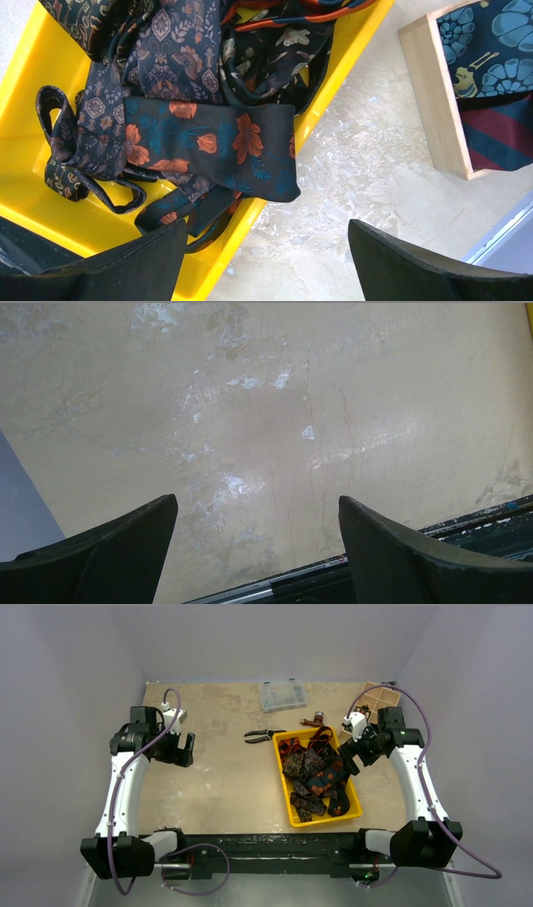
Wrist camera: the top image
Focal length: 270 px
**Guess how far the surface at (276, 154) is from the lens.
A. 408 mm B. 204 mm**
B.

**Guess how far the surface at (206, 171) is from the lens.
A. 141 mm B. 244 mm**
B.

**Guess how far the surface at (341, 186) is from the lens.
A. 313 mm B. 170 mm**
A.

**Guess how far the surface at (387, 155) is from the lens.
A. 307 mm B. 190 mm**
A.

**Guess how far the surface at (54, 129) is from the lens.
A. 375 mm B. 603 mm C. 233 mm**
C.

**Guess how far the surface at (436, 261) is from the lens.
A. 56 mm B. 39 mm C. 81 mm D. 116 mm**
C.

